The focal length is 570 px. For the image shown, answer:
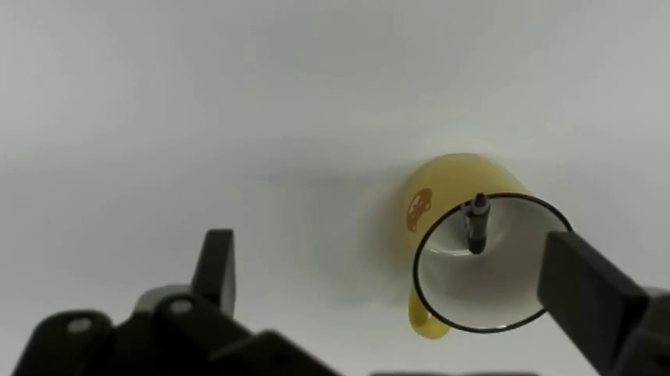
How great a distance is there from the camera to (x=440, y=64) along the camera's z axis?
380 mm

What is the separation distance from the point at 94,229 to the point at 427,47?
0.268 meters

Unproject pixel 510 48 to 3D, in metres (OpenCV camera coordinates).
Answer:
(0.112, -0.090, 0.380)

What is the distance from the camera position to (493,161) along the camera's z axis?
0.409 metres

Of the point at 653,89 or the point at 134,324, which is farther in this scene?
the point at 653,89

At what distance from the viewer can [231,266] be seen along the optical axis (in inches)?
5.64

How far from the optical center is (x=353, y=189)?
1.350 feet

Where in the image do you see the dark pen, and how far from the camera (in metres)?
[477,227], 0.353 metres

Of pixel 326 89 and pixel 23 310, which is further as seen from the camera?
pixel 23 310

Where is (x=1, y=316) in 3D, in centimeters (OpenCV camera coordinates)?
(-26.3, 10.1, 43.1)

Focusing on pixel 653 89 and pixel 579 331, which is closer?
pixel 579 331

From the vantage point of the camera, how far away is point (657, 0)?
374mm

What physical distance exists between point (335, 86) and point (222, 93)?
0.075 m

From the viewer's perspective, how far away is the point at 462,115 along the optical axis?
395 millimetres

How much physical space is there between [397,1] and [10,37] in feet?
0.812

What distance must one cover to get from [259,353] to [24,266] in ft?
1.293

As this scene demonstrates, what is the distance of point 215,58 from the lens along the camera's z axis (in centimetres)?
36.7

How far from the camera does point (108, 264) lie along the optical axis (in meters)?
0.421
